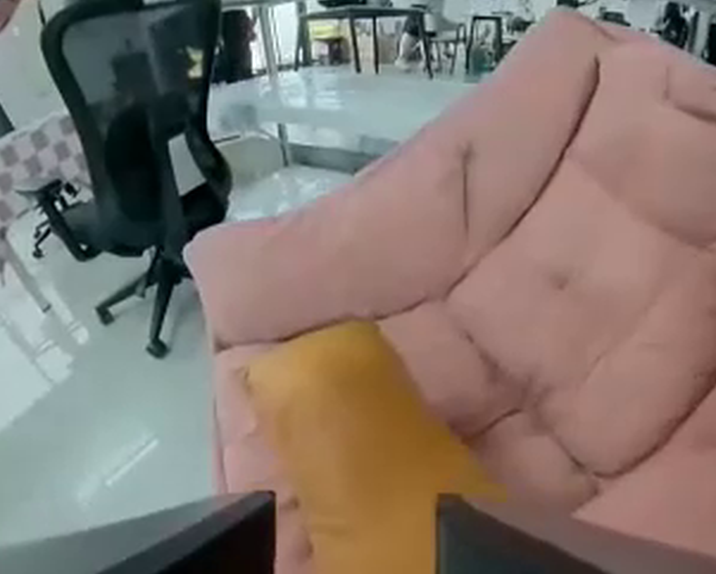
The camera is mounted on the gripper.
[request] Distance of the point at (472, 160) from the lens? Tell me briefly.
[reply] 20.0 inches.
[request] What is the depth value of the point at (248, 275)? Tell me briefly.
[reply] Looks like 18.5 inches.
[request] the point at (77, 60) further from lens than the point at (281, 472)
Write 1 for yes and 0 for no.
[reply] 1
[request] Please tell me the depth of the point at (77, 63) as seen from the camera. Tell me briefly.
[reply] The camera is 24.9 inches from the point at (77, 63).
[request] Find the real distance, not the image one, between the point at (77, 63) and the point at (472, 160). Tell me briefly.
[reply] That's roughly 34.4 inches.
